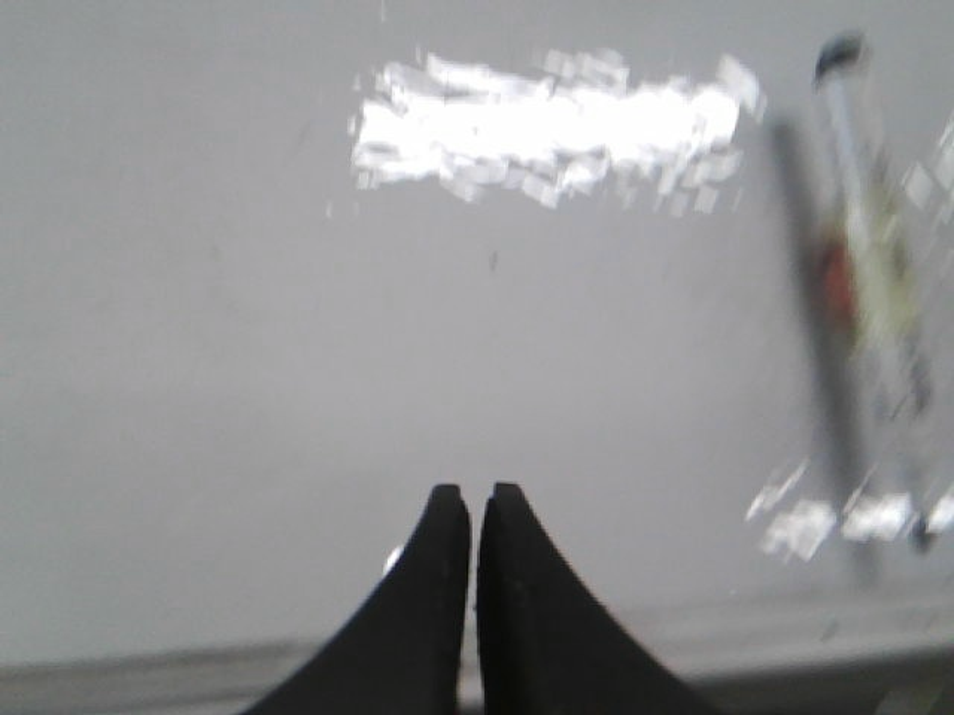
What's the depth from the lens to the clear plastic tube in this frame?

0.214m

